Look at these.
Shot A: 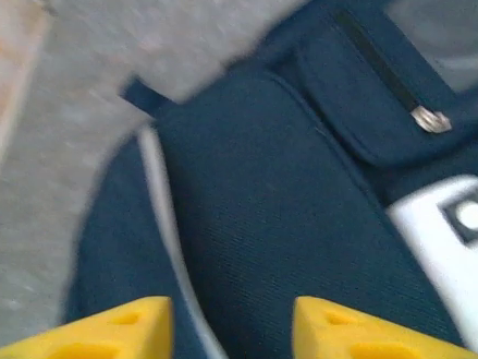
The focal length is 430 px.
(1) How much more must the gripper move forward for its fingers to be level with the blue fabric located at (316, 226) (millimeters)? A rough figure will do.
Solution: 135mm
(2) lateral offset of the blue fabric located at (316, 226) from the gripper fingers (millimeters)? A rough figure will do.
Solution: right by 48mm
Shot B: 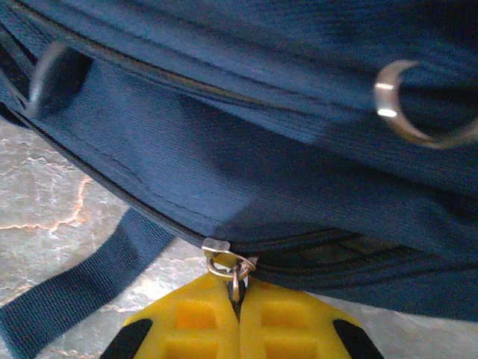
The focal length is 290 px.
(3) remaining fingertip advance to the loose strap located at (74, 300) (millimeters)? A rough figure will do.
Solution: 26mm
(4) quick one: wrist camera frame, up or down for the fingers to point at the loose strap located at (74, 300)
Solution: down
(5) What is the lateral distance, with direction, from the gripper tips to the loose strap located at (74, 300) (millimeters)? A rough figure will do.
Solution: left by 77mm
